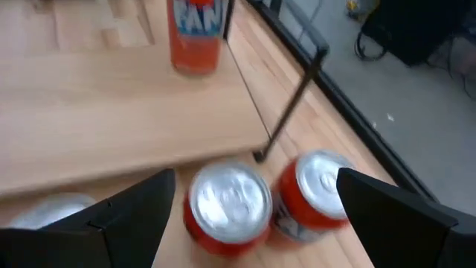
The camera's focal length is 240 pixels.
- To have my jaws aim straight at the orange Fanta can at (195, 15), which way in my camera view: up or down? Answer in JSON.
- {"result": "up"}
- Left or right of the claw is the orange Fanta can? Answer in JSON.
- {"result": "left"}
